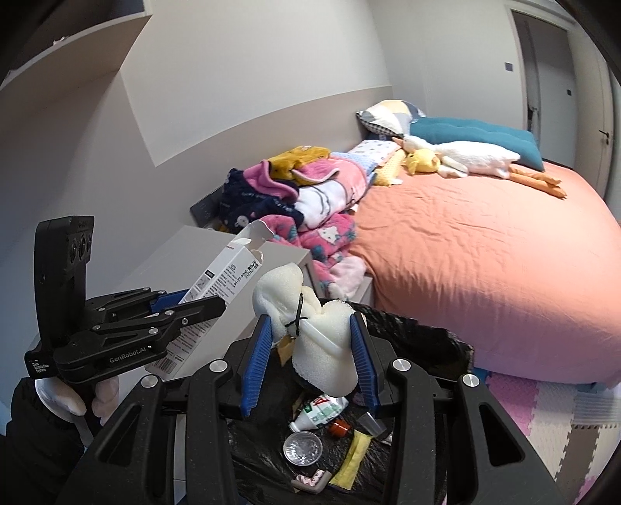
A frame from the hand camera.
Input: How far into the scene is the surface at column 259, row 352, counting from the camera, in centimeters? Return JSON.
Output: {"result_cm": 8.9}
Input: How far into the scene is the surface at column 493, row 260, counting from the camera, in centimeters? Return JSON.
Output: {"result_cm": 63.5}
Input: How far into the scene is the surface at column 428, row 215, counting from the camera, in centimeters? Return JSON.
Output: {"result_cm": 88.8}
Input: How far into the scene is the surface at column 153, row 320, counting from the camera, in centimeters? Return JSON.
Output: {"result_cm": 13.3}
